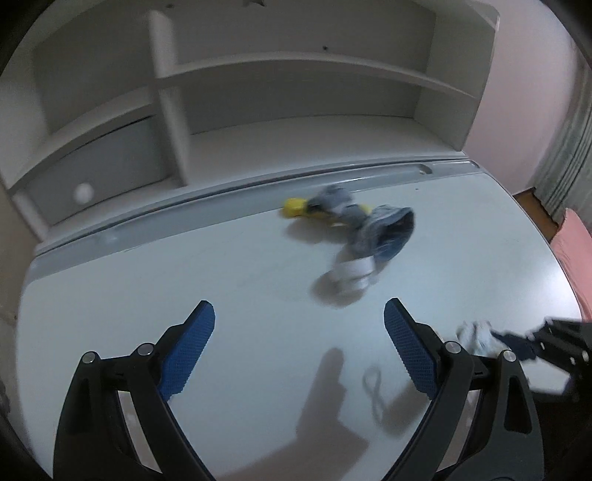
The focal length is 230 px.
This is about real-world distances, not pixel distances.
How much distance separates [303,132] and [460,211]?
0.818ft

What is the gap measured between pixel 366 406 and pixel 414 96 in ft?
1.798

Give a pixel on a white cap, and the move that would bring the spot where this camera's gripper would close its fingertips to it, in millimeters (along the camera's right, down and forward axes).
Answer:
(350, 276), offset (35, -12, 14)

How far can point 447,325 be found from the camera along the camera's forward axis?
0.474ft

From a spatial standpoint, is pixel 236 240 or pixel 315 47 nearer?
pixel 236 240

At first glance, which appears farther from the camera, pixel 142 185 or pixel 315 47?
pixel 315 47

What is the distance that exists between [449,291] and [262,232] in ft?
0.571

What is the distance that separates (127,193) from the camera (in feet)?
0.718

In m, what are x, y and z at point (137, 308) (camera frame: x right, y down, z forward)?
(-0.126, 0.053, 0.141)

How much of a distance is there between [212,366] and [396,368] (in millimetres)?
123

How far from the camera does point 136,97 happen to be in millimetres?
172

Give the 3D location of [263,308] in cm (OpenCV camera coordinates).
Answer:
(-2.3, 4.7, 15.2)

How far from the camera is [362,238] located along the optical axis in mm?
157

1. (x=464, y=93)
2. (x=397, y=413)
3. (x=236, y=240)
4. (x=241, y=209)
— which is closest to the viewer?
(x=397, y=413)

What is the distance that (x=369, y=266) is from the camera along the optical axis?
14.6cm

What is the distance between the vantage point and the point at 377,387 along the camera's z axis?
119 millimetres

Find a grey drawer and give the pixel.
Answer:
(93,174)

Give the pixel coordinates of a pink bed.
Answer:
(577, 252)

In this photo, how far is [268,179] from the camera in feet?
0.780

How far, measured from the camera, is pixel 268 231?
0.195 m

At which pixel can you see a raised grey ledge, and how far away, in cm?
[370, 178], 25.4 cm
